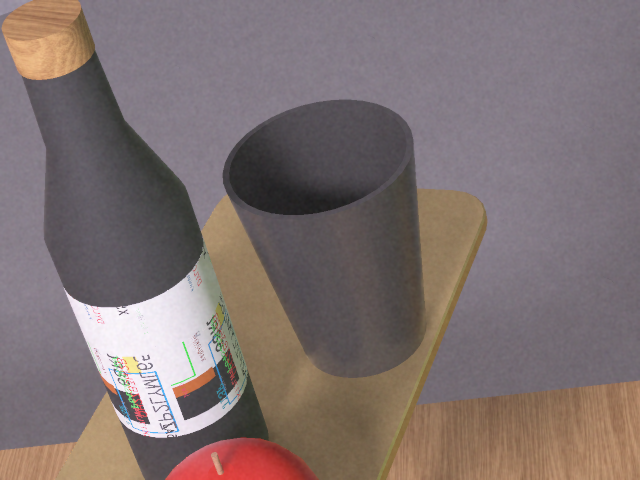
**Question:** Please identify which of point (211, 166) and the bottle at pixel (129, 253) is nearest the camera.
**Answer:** bottle at pixel (129, 253)

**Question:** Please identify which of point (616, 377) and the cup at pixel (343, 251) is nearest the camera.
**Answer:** cup at pixel (343, 251)

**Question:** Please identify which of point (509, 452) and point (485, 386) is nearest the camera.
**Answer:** point (509, 452)

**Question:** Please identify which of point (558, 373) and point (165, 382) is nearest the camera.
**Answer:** point (165, 382)

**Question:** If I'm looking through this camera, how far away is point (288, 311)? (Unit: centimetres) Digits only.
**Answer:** 72.5

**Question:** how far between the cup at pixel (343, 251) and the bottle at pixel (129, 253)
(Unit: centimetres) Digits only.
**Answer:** 10.4

